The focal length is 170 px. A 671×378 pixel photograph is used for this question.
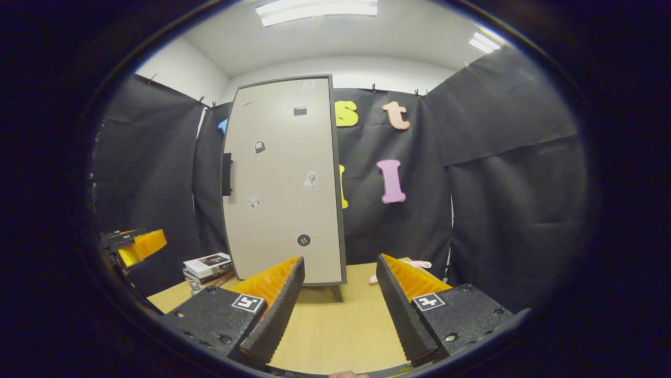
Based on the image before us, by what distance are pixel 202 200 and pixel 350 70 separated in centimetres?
190.3

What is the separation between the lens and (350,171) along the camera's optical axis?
1107 millimetres

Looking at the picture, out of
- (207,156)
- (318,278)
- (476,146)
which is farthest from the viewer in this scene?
(207,156)

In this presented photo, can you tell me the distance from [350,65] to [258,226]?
1.844 metres

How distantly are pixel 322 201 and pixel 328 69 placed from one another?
5.567 ft

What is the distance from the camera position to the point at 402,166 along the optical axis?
1126 millimetres

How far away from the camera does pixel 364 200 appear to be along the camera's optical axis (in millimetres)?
1106

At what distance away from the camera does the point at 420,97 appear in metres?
1.124

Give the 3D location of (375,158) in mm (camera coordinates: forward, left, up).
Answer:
(1121, -262, 268)

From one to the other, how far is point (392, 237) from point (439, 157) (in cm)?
77.0

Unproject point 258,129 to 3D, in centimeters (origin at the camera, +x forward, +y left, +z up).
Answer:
(43.8, 23.5, 21.5)

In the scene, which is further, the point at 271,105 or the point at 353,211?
the point at 353,211

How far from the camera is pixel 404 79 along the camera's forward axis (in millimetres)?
1256

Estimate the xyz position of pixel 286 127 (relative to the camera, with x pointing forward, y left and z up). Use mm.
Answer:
(444, 145, 213)

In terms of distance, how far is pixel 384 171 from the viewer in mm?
1117

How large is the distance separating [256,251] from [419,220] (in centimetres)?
109.0

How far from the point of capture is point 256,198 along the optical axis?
430 millimetres

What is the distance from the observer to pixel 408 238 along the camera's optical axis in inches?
44.39

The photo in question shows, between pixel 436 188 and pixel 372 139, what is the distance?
61.9 centimetres

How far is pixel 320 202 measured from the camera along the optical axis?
0.441 m

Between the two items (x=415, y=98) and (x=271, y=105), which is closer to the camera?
(x=271, y=105)

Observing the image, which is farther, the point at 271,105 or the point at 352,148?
the point at 352,148

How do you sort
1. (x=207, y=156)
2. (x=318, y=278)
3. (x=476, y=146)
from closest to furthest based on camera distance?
1. (x=318, y=278)
2. (x=476, y=146)
3. (x=207, y=156)
